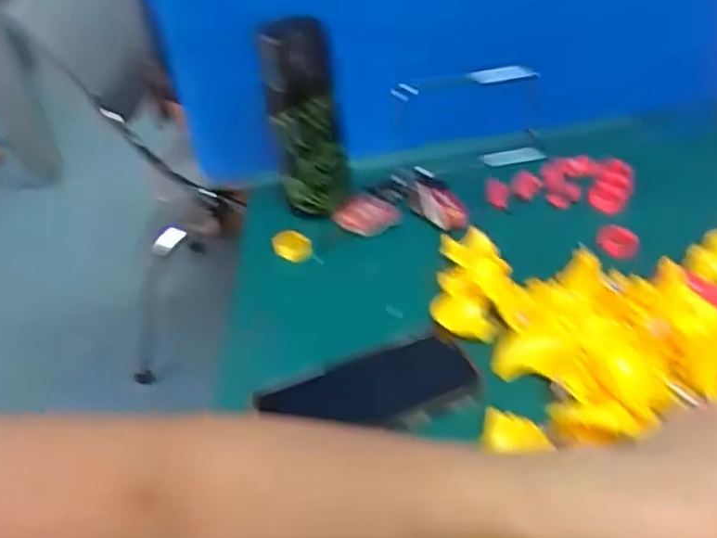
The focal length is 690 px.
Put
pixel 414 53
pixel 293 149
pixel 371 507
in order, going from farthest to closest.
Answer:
pixel 414 53
pixel 293 149
pixel 371 507

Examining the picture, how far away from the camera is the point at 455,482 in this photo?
28.7cm

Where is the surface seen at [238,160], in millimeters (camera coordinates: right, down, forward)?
(-136, -123, 800)

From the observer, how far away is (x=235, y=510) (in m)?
0.304

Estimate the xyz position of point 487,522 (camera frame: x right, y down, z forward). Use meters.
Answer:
(0.053, 0.105, 0.285)

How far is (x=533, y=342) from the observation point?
0.462m

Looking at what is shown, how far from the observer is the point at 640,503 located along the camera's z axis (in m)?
0.269

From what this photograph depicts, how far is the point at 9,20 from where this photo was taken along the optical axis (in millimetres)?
2356

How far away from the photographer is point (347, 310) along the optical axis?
2.623ft

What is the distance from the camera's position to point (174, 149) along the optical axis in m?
1.409

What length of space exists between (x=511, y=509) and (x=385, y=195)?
1.394 ft

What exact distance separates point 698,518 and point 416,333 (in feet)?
0.848

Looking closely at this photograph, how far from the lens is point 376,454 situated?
30.7 centimetres

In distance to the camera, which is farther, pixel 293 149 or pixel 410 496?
pixel 293 149

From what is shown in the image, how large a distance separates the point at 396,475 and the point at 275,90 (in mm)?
400

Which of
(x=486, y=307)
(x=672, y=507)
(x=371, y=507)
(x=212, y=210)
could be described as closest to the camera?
(x=672, y=507)

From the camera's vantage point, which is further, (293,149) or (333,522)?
(293,149)

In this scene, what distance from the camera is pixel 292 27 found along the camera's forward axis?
581mm

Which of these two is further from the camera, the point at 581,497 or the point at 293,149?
the point at 293,149

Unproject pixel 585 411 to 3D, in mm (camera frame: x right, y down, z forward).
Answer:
(127, 79, 380)

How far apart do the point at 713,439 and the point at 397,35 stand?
629mm

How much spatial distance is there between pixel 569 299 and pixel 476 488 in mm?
222
